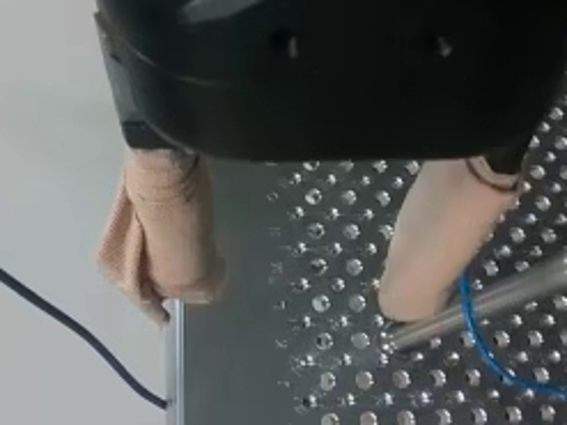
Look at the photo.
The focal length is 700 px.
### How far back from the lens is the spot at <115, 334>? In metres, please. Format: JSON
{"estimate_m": 0.370}

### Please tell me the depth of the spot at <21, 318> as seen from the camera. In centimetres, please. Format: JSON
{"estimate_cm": 37.3}

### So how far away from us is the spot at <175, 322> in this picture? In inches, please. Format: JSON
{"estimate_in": 13.8}

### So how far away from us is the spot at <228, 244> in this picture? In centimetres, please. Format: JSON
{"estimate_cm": 36.6}

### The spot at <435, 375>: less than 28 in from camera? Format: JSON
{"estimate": true}

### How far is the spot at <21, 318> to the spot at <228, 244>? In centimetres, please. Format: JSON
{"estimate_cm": 11.9}

